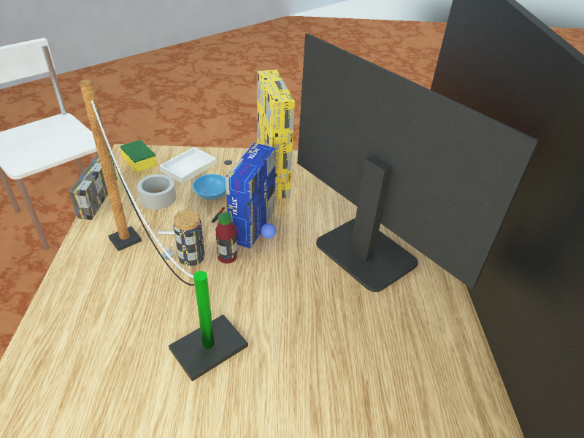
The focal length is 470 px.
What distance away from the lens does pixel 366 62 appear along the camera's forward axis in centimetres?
94.1

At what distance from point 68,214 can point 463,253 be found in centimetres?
226.2

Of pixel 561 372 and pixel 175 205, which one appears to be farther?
pixel 175 205

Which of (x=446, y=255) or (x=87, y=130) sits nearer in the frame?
(x=446, y=255)

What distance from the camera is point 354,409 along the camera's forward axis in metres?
0.875

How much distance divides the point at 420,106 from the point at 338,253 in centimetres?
43.6

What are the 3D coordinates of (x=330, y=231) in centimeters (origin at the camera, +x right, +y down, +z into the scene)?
(10.0, 3.3, 123.3)

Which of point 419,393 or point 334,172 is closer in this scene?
point 419,393

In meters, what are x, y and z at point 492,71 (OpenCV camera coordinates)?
(0.431, -0.318, 1.016)

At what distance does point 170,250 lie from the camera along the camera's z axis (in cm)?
116.4

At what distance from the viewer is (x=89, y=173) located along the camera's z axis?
1.248m

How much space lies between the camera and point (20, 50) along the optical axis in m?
2.191

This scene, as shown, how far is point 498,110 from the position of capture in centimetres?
98.1

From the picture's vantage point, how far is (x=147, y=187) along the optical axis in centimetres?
132.3

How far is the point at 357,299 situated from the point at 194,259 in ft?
1.281

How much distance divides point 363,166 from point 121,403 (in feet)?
2.256

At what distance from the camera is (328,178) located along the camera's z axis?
1188 millimetres
